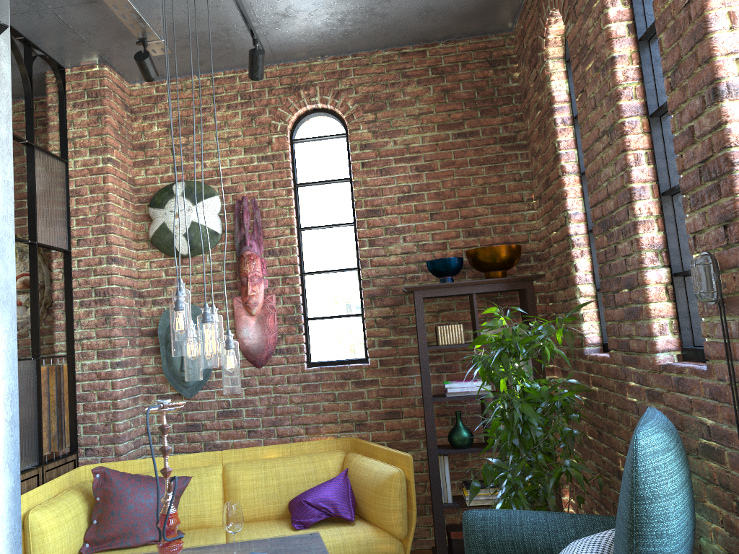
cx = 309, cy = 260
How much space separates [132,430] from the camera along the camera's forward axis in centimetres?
407

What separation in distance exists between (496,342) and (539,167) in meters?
1.51

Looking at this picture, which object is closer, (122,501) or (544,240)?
(122,501)

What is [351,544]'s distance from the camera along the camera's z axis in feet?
10.7

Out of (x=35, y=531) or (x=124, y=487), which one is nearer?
(x=35, y=531)

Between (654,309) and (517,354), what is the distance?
59 cm

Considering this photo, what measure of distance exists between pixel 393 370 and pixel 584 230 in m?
1.45

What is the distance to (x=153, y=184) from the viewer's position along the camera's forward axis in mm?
4454

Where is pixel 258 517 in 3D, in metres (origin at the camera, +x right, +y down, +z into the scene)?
(-0.30, 1.50, 3.72)

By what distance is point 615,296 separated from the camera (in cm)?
273

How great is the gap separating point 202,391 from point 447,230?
1939mm

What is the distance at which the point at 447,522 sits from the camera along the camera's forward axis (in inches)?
155

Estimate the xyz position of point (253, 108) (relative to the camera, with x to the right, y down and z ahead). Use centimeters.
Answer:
(-39, -106, 442)

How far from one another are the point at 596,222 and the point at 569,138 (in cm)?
71

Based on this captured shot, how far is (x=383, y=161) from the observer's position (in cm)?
424

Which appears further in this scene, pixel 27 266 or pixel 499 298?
pixel 27 266

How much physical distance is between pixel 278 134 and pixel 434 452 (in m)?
2.29

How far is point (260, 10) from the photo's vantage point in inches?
146

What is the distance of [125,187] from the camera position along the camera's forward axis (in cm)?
432

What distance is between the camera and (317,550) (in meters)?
2.73

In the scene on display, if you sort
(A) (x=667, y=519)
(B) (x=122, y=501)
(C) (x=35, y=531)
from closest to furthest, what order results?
1. (A) (x=667, y=519)
2. (C) (x=35, y=531)
3. (B) (x=122, y=501)

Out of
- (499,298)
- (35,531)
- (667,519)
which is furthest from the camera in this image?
(499,298)

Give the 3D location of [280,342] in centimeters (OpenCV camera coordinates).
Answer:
(-19, 54, 420)
